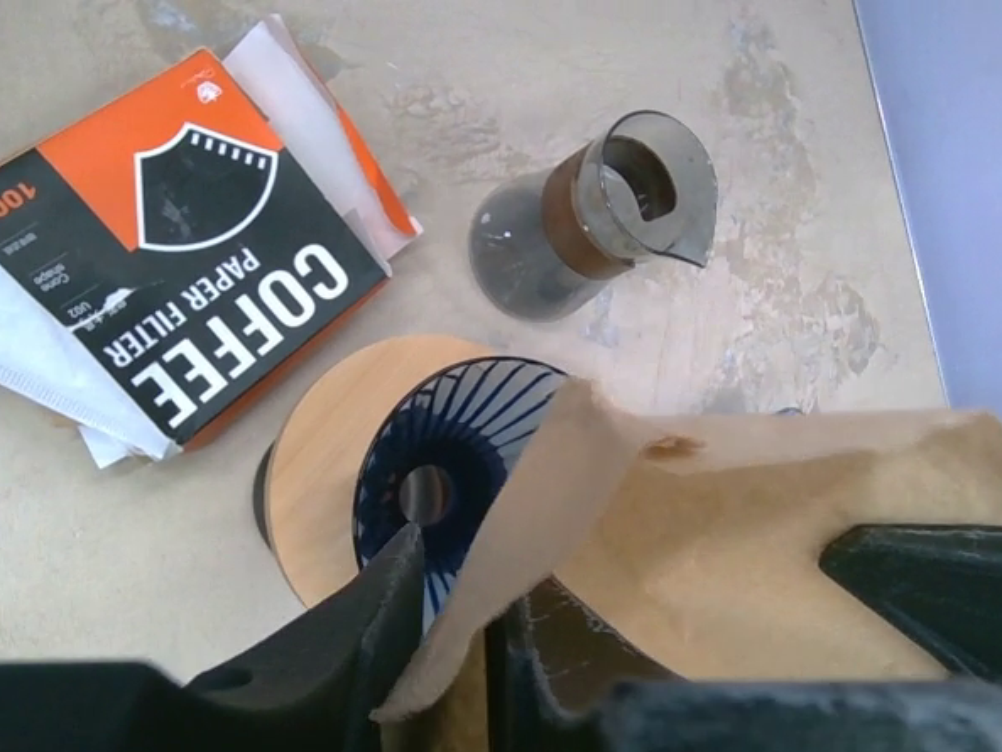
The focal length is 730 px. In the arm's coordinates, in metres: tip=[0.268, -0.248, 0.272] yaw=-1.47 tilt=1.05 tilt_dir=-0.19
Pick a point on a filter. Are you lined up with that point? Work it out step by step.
Filter: pixel (440, 494)
Spot straight below the gripper: (328, 522)
Offset right in the image ≈ 0.040 m
Offset up in the image ≈ 0.011 m
Image right, in the arm's axes = (cos(yaw), sin(yaw)) = (cos(-1.47), sin(-1.47)) = (0.101, -0.995)
Image up, in the arm's axes = (-sin(yaw), cos(yaw)) = (0.995, 0.101)
Move = offset right × image right + offset up × image up = 0.040 × (0.101, -0.995) + 0.011 × (0.995, 0.101) = (0.015, -0.039) m
Target = tip + move = (0.268, -0.248) + (0.015, -0.039) = (0.283, -0.287) m
Distance to move = √(0.015² + (-0.039)²) = 0.042 m
Lined up (within 0.02 m)? 0.042 ≥ 0.02, so no
